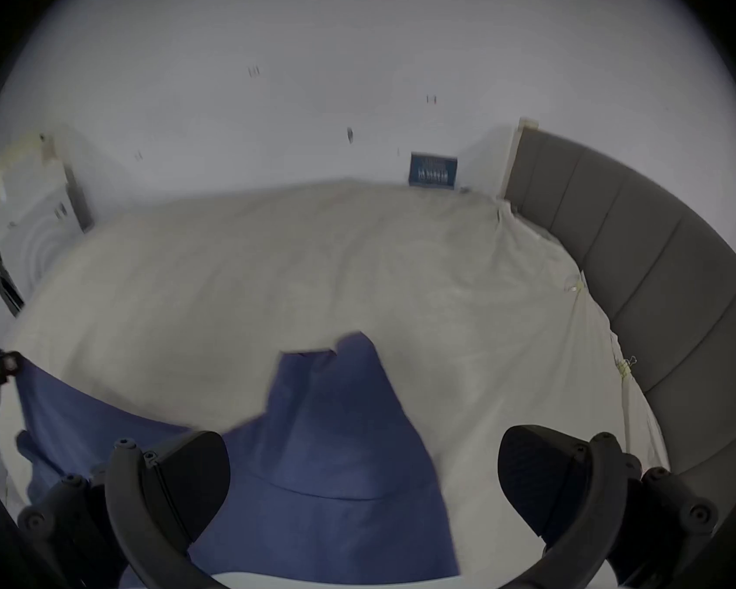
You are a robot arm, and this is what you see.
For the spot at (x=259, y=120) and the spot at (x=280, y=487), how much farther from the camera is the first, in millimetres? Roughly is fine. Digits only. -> 509
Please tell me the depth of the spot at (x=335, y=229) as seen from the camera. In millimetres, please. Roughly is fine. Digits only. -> 542
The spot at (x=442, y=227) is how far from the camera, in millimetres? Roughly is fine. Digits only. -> 553
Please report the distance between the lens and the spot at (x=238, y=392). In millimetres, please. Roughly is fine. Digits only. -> 257
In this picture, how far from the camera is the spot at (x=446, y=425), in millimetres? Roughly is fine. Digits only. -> 235
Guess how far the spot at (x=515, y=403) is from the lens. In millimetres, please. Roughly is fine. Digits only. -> 245
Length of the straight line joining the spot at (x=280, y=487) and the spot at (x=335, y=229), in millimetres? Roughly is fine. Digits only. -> 489
